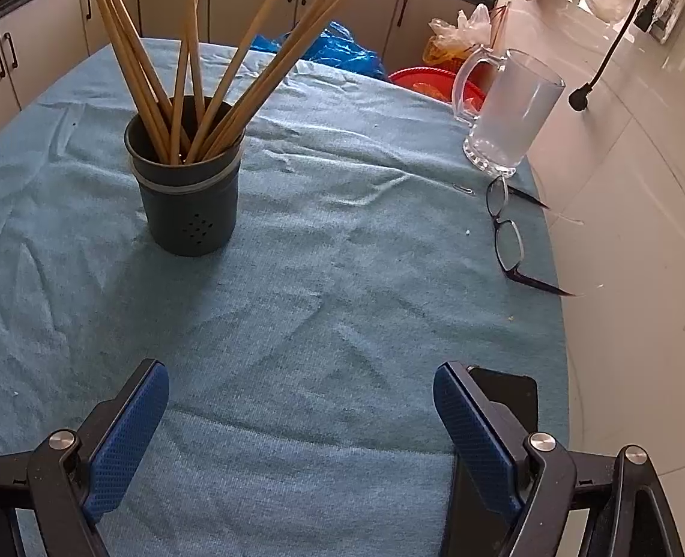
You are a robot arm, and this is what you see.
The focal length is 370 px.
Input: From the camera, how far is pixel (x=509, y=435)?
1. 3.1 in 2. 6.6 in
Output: 1. 3.1 in
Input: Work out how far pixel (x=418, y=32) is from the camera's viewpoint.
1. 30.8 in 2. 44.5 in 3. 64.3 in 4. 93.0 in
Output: 2. 44.5 in
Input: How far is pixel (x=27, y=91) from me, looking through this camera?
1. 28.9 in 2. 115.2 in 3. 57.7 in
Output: 1. 28.9 in
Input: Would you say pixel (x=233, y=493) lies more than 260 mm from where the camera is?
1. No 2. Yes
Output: 1. No
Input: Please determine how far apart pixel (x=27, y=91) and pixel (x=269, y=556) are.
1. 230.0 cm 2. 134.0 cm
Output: 2. 134.0 cm
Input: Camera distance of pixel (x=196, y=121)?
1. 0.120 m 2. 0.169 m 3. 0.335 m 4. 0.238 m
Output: 4. 0.238 m
